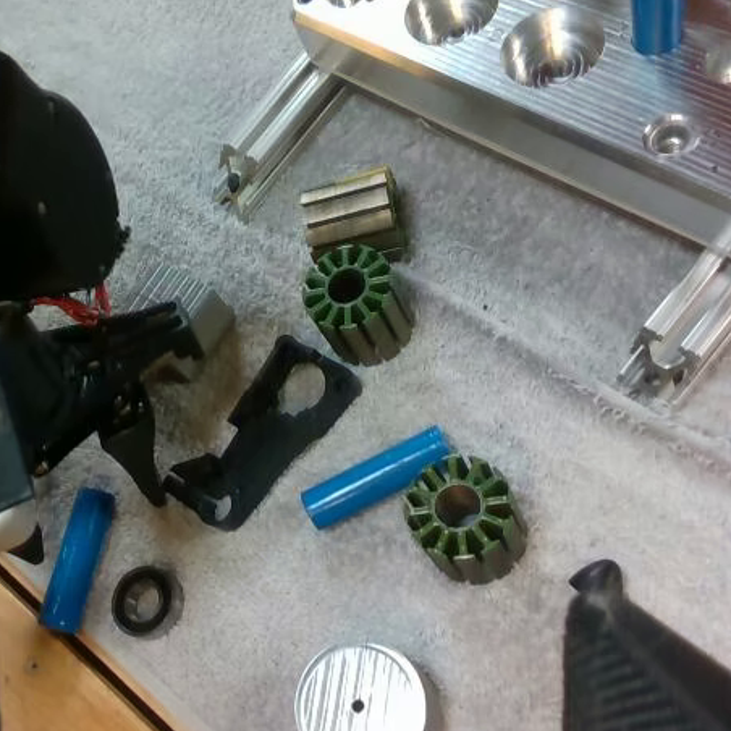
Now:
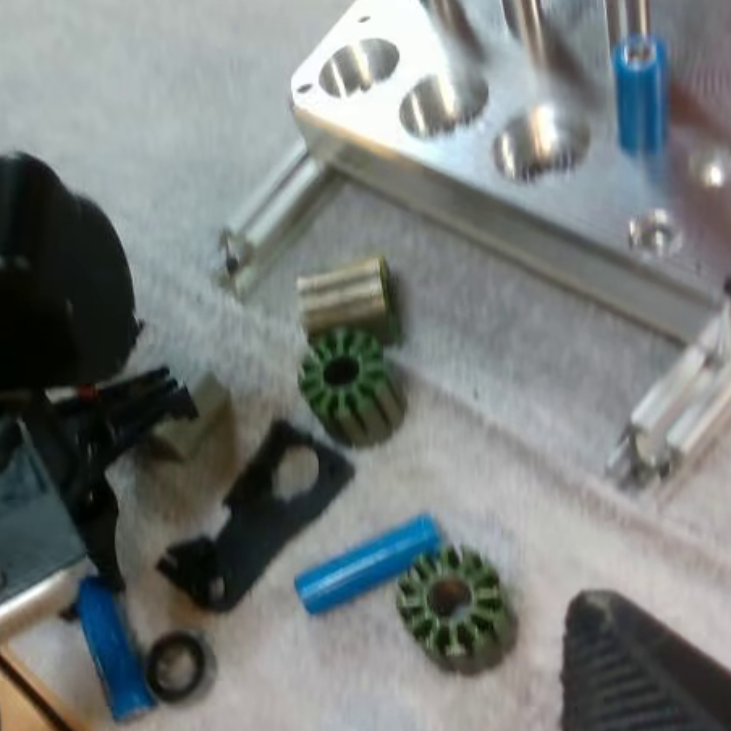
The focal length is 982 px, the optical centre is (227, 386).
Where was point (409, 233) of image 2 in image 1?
[417, 144]
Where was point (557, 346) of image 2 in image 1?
[567, 256]
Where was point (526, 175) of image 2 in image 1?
[537, 79]
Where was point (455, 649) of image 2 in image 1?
[463, 555]
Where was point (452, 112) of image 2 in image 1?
[459, 15]
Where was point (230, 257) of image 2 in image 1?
[232, 175]
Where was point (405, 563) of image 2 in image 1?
[413, 475]
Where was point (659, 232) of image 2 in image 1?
[674, 134]
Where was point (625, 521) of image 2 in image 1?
[637, 428]
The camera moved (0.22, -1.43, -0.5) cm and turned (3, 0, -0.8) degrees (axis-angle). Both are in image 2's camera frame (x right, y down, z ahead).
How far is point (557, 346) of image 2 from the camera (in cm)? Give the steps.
Same point in image 1: (567, 256)
Lens distortion: small
Corrected for the turn = (567, 256) rotated by (-3, 0, 0.8) degrees = (567, 313)
Parallax in y = 313 - 346 = -33 px
Pixels from centre = 313 - 386 = -73 px
Depth = (focal length * move down - pixels from centre * move ahead) / parallax = (982 * (-1.43) - (-73) * (-0.5)) / (-33) = (-1404.26 - 36.5) / (-33) = -1440.76 / (-33) = 43.7 cm
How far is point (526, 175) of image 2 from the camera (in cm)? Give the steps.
Same point in image 1: (537, 79)
Lens distortion: small
Corrected for the turn = (537, 79) rotated by (-3, 0, 0.8) degrees = (536, 139)
Parallax in y = 139 - 175 = -36 px
Pixels from centre = 139 - 386 = -247 px
Depth = (focal length * move down - pixels from centre * move ahead) / parallax = (982 * (-1.43) - (-247) * (-0.5)) / (-36) = (-1404.26 - 123.5) / (-36) = -1527.76 / (-36) = 42.4 cm
